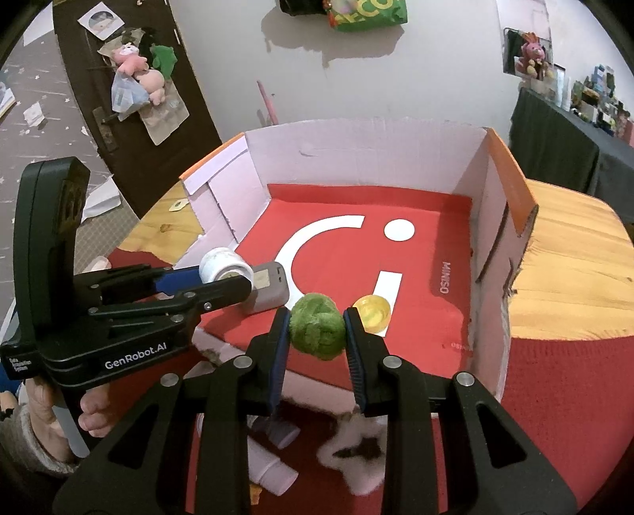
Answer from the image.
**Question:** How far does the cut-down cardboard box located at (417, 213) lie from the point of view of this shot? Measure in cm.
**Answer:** Depth: 25 centimeters.

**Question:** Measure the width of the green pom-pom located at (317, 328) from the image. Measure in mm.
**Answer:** roughly 25 millimeters

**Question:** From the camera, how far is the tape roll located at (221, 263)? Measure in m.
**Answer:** Around 0.15 meters.

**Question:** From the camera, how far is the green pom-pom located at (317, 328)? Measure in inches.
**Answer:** Close to 4 inches.

